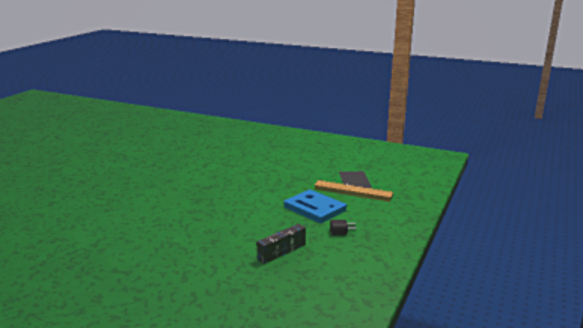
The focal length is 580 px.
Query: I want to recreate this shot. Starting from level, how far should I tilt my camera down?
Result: 22°
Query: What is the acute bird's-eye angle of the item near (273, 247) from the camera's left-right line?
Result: 43°
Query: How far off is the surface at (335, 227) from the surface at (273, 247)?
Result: 5 inches
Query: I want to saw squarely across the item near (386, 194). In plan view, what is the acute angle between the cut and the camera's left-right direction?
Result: 69°
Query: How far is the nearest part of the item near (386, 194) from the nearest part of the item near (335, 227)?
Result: 5 inches
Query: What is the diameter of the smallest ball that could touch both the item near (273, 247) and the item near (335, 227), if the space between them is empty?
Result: 2 inches
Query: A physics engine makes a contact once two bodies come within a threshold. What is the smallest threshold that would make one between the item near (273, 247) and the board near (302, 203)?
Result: 3 inches
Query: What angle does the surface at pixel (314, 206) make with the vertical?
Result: 84°
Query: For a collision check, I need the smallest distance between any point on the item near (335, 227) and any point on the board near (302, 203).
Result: 1 inch
